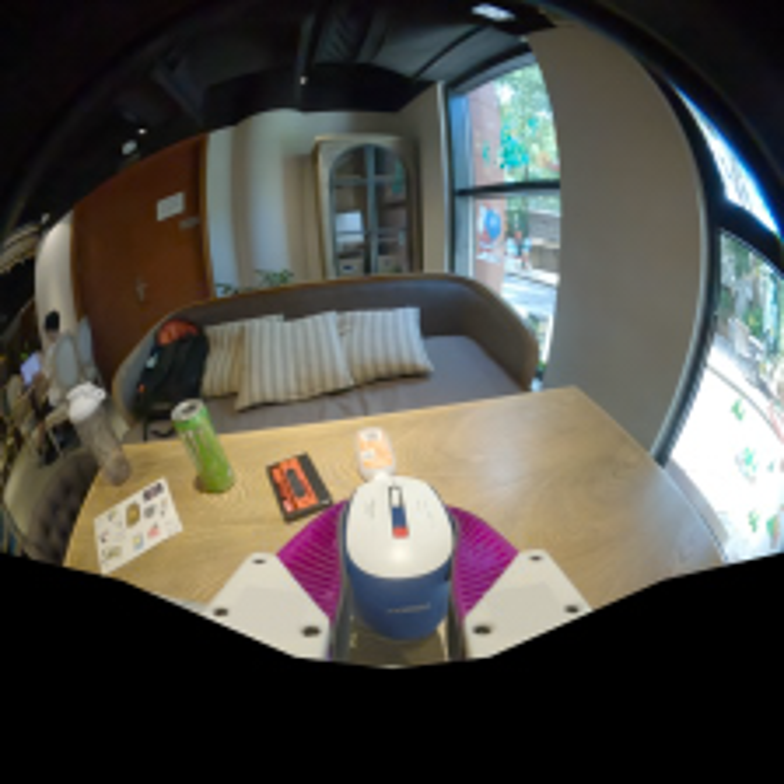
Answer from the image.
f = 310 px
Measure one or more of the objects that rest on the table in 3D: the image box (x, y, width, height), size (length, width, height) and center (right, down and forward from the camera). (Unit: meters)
orange and black cassette: [266, 455, 66, 67], [0.110, 0.074, 0.017], [-0.145, 0.147, 0.437] m

